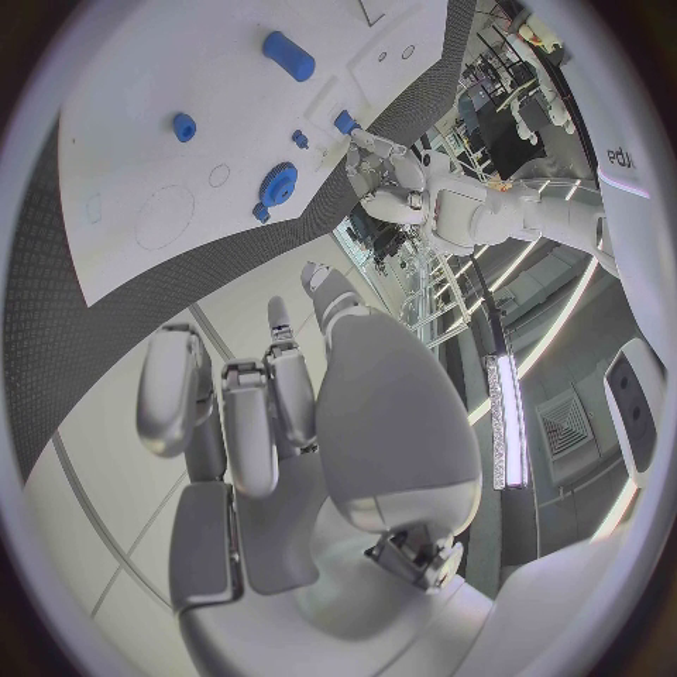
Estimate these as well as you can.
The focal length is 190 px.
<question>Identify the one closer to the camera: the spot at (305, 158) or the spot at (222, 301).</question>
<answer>spot at (305, 158)</answer>
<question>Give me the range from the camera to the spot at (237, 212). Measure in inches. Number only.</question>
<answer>8.7</answer>
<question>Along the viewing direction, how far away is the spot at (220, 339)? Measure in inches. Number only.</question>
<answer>38.0</answer>
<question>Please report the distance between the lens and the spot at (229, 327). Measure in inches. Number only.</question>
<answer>39.6</answer>
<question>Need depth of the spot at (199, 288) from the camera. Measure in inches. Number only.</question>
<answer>11.3</answer>
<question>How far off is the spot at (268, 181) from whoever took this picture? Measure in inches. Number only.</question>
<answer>8.1</answer>
